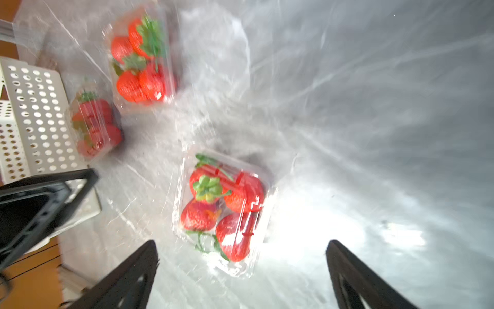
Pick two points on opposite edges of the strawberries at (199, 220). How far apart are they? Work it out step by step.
True size ≈ 2.9 cm
Edge pixels: (197, 230), (203, 202)
Apparent size = √((203 − 197)² + (230 − 202)²) = 29 px
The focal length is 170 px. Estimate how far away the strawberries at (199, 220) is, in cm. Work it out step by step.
Distance = focal length × true size / apparent size = 170 × 2.9 / 29 = 17.0 cm
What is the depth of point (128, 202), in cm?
30.9
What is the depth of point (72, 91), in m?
0.365
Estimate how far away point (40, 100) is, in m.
0.339
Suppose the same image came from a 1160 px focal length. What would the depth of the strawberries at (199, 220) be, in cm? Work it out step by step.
Distance = focal length × true size / apparent size = 1160 × 2.9 / 29 = 116.0 cm
